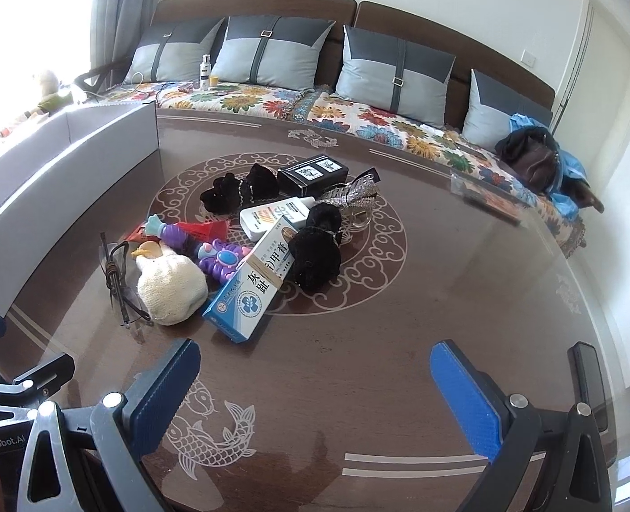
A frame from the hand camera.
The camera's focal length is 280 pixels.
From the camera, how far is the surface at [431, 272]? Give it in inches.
13.3 in
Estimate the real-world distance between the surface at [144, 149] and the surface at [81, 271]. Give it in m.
0.276 m
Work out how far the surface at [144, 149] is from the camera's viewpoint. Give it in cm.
40.9 cm
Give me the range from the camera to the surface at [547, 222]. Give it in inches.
34.4 in
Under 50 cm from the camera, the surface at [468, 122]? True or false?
false
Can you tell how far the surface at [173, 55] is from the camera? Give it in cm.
106.1 cm
